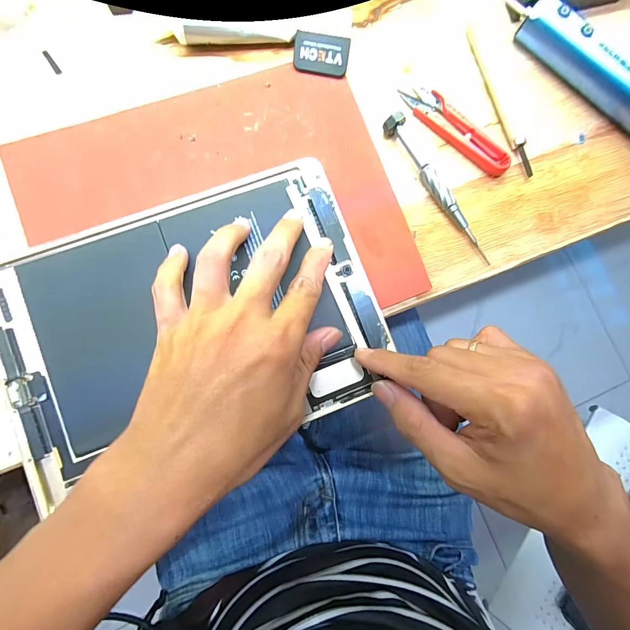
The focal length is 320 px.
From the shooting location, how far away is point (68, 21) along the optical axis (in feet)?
0.78

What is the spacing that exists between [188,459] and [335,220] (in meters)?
0.17

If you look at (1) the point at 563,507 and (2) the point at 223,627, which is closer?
(1) the point at 563,507

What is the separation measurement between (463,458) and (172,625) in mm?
330

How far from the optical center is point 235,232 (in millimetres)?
195

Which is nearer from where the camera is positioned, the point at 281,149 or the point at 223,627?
the point at 281,149

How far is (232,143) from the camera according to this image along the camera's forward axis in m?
0.23

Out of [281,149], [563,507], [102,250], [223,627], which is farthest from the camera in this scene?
[223,627]

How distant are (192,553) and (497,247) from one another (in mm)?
426

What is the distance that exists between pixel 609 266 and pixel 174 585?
1.64 m

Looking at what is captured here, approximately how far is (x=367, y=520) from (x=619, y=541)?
23.6 cm

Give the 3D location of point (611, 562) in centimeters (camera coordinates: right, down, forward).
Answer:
(15.2, 12.7, 16.6)

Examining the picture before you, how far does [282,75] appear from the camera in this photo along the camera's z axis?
23.8cm

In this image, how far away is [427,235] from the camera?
0.24 m

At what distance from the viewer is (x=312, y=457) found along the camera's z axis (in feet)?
1.23

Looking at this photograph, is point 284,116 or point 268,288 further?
point 284,116

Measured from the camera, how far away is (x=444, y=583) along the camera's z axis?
323 millimetres

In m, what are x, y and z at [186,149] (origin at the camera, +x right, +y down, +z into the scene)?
(-0.089, -0.115, 0.226)

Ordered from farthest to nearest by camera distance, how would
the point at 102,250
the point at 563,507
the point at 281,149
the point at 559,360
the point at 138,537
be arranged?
the point at 559,360, the point at 281,149, the point at 102,250, the point at 563,507, the point at 138,537

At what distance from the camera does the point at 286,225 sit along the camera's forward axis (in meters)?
0.20

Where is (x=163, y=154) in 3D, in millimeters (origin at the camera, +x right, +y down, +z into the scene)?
(-104, -111, 223)

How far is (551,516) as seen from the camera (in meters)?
0.16

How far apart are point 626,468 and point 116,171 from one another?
78.8 centimetres
